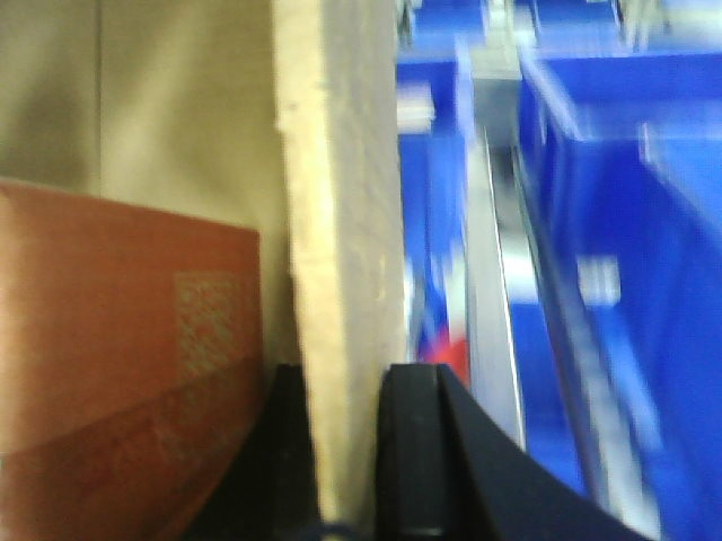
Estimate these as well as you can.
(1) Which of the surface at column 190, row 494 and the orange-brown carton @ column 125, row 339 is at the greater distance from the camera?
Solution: surface at column 190, row 494
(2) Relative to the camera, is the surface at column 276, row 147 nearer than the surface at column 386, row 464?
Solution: No
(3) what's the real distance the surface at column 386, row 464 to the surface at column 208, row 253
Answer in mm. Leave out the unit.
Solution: 93
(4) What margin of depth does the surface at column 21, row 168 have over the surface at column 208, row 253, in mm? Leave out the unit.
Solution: 121
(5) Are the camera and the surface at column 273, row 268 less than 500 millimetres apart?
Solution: Yes
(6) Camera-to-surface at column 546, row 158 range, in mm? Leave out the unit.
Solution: 685
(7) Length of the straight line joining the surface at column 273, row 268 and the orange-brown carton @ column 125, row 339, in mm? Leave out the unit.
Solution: 102
